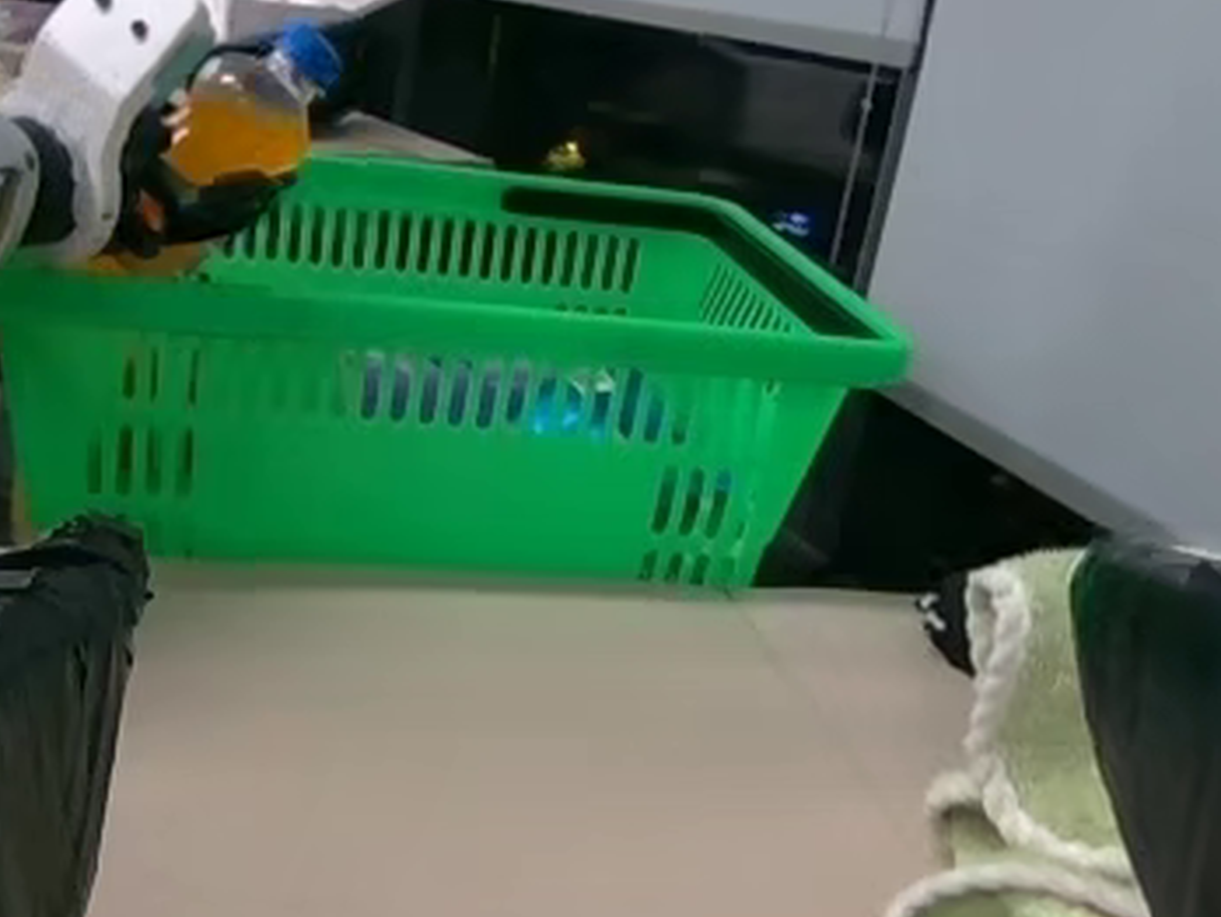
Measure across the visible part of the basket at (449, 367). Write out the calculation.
Real span ≈ 35.3 cm
Opposite edges: (2, 343), (848, 389)
Span in the image = sqrt((848 - 2)^2 + (389 - 343)^2) = 847 px
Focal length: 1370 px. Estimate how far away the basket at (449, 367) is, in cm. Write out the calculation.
Depth = focal length * real span / span in the image = 1370 * 35.3 / 847 = 57.1 cm
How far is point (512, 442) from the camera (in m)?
0.583
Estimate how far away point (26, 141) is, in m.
0.475
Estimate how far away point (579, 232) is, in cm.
79.9
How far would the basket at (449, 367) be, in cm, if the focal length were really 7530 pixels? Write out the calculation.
Depth = focal length * real span / span in the image = 7530 * 35.3 / 847 = 313.8 cm
